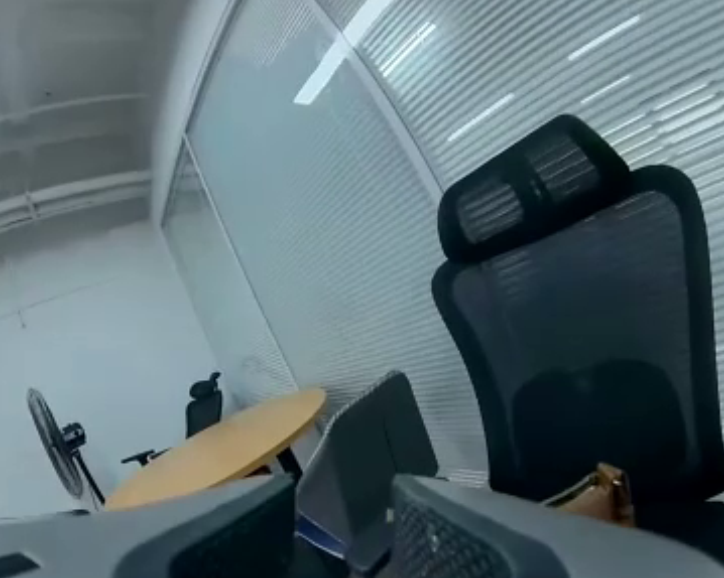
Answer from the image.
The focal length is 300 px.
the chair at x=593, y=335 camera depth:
0.46 metres
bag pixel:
x=597, y=492
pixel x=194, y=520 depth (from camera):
0.06 metres
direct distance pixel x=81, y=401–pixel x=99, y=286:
0.96 metres
